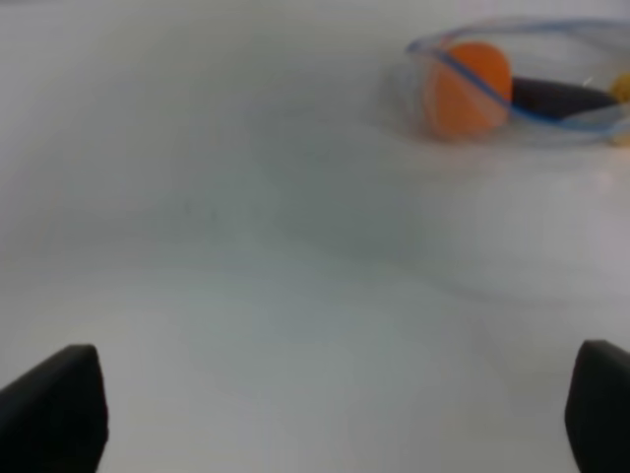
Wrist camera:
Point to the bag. [532, 89]
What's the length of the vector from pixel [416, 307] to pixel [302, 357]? approx. 8.7 centimetres
